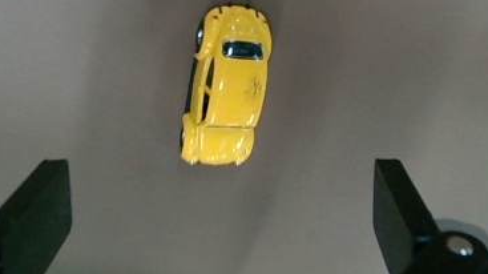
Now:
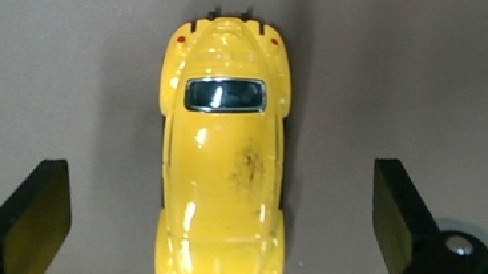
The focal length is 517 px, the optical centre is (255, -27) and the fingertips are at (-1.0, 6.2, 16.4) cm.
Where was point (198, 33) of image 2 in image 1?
[224, 14]
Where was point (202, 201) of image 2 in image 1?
[228, 103]
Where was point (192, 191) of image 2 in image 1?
[222, 98]
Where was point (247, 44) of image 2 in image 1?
[251, 22]
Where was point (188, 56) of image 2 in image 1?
[220, 27]
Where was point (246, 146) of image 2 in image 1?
[254, 77]
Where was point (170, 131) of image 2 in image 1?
[210, 66]
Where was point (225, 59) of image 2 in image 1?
[240, 30]
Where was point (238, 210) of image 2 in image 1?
[245, 110]
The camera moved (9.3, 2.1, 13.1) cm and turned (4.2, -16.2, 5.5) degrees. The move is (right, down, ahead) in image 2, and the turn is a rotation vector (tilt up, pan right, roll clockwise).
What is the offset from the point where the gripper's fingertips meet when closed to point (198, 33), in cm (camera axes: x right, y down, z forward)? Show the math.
Match in image 1: (224, 14)
Lens distortion: small
With the camera's turn undone = (224, 14) rotated by (-4.2, 16.2, -5.5) degrees = (379, 50)
Shift in x = 379 - 198 = 181 px
Pixels from centre = 379 - 255 = 124 px
Depth = (focal length * move right - pixels from centre * move ahead) / shift = (517 * 9.3 - 124 * 13.1) / 181 = (4808.1 - 1624.4) / 181 = 3183.7 / 181 = 17.6 cm
Right of the camera = (x - centre x) * depth / focal length = (198 - 255) * 17.6 / 517 = -1.9 cm
Down from the camera = (y - centre y) * depth / focal length = (33 - (-27)) * 17.6 / 517 = 2.0 cm
Offset = (right, down, depth) - fingertips = (-1.9, 2.0, 17.6) - (-1.0, 6.2, 16.4) = (-0.9, -4.2, 1.2) cm
If I closed now, would that point be between the fingertips? no
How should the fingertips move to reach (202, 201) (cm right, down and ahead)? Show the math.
Match in image 1: (228, 103)
Lens distortion: small
With the camera's turn undone = (228, 103) rotated by (-4.2, 16.2, -5.5) degrees = (393, 144)
Shift in x = 393 - 202 = 191 px
Pixels from centre = 393 - 255 = 138 px
Depth = (focal length * move right - pixels from centre * move ahead) / shift = (517 * 9.3 - 138 * 13.1) / 191 = (4808.1 - 1807.8) / 191 = 3000.3 / 191 = 15.7 cm
Right of the camera = (x - centre x) * depth / focal length = (202 - 255) * 15.7 / 517 = -1.6 cm
Down from the camera = (y - centre y) * depth / focal length = (201 - (-27)) * 15.7 / 517 = 6.9 cm
Offset = (right, down, depth) - fingertips = (-1.6, 6.9, 15.7) - (-1.0, 6.2, 16.4) = (-0.6, 0.7, -0.7) cm
If I closed now, would that point be between the fingertips? yes
